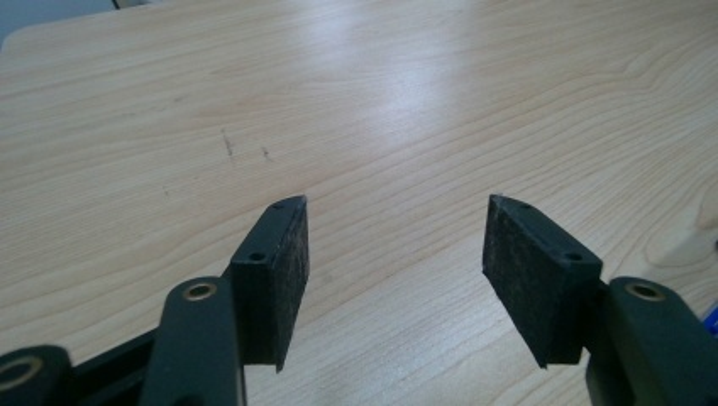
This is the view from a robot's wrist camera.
Does the camera see point [243, 107] from a shorter distance than point [590, 170]? Return a boolean.
Answer:
False
Does the camera see point [695, 202] from a shorter distance than point [581, 322]? Return a boolean.
Answer:
False
Does the camera see point [603, 153] from a shorter distance than point [583, 66]? Return a boolean.
Answer:
True
Tell me the distance from the camera to point [529, 186]. (in cm) Just the number.
Answer:
21.6
Please estimate how far point [695, 202] lies from point [603, 153]. (in cm) Just the number.
Answer:
5.4
